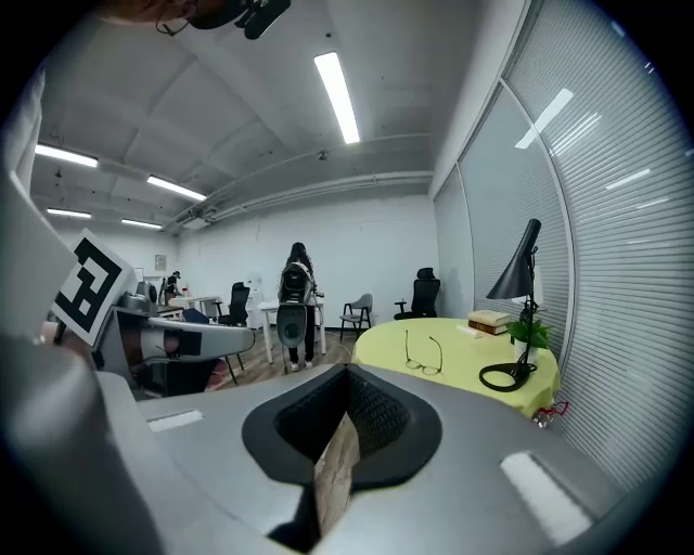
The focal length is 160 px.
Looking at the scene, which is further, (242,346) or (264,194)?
(264,194)

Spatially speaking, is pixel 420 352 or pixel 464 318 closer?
pixel 420 352

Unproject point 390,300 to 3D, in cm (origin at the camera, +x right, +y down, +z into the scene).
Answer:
(82.0, 38.7, 295.5)

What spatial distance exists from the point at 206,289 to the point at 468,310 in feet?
19.485

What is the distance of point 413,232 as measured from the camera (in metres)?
2.826

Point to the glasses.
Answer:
(431, 370)

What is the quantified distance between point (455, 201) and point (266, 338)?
296.7 cm

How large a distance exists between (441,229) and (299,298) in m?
2.329

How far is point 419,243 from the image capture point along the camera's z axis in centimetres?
279.7

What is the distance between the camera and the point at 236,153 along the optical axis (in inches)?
97.74

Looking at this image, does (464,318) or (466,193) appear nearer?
(466,193)

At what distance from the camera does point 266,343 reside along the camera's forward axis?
1.910 m

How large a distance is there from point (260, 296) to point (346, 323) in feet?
6.767

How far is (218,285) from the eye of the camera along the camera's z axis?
380.2 centimetres

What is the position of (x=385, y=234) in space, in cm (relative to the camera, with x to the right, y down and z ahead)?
(73.0, -85.3, 296.8)

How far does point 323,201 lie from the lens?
10.682 feet

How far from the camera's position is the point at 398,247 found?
9.521 feet

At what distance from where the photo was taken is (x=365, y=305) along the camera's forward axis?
265.4 centimetres
